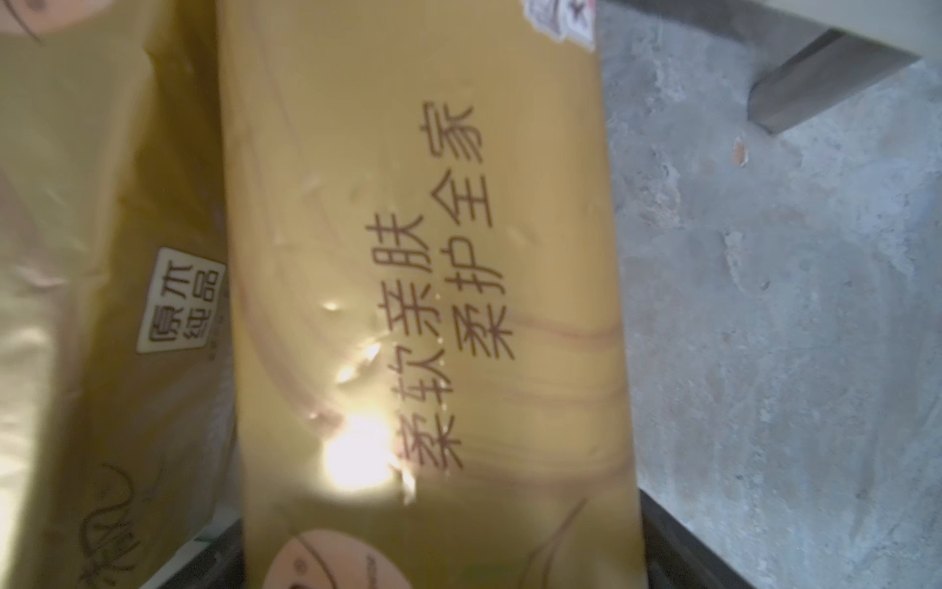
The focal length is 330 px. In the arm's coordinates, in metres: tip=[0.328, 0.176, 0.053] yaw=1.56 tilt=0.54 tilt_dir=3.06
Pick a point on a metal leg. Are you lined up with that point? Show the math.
Metal leg: at (842, 62)
Going straight down, the gripper lands at: (453, 451)
Error right in the image ~ 0.131 m
Error up in the image ~ 0.133 m
Image right, in the arm's axes = (cos(yaw), sin(yaw)) = (cos(1.56), sin(1.56)) = (0.011, 1.000)
Image up, in the arm's axes = (-sin(yaw), cos(yaw)) = (-1.000, 0.011)
Move = error right * image right + error up * image up = 0.131 * (0.011, 1.000) + 0.133 * (-1.000, 0.011) = (-0.132, 0.132) m
Target = tip + move = (0.328, 0.176) + (-0.132, 0.132) = (0.196, 0.308) m
Distance to move = sqrt((-0.132)**2 + 0.132**2) = 0.187 m
Lined up (within 0.02 m)? 0.187 >= 0.02, so no
